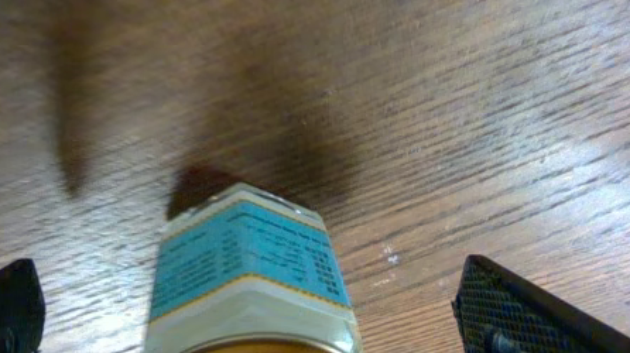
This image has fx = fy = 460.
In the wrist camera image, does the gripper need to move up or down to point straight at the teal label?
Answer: up
